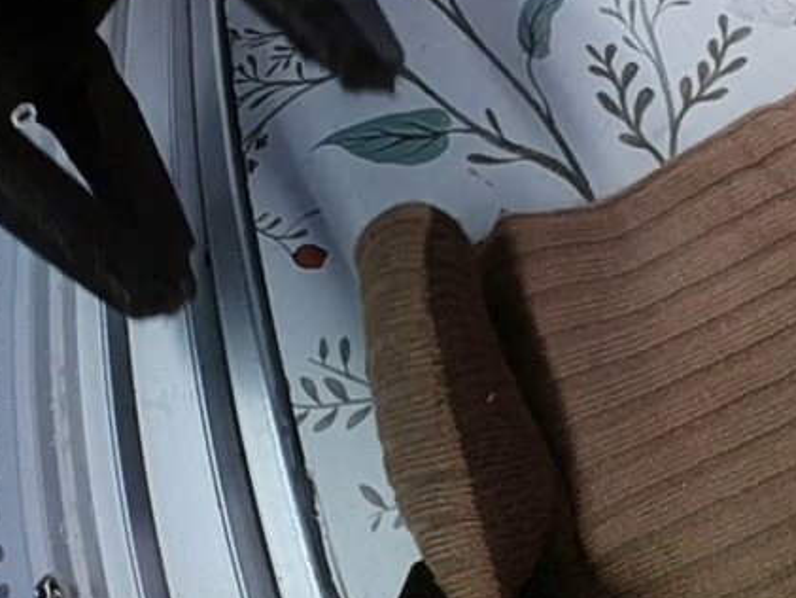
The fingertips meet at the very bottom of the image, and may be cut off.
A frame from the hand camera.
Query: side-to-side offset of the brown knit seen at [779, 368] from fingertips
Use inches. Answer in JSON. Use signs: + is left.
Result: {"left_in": -1.9}
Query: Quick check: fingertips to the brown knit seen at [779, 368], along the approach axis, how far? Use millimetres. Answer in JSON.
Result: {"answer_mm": 15}
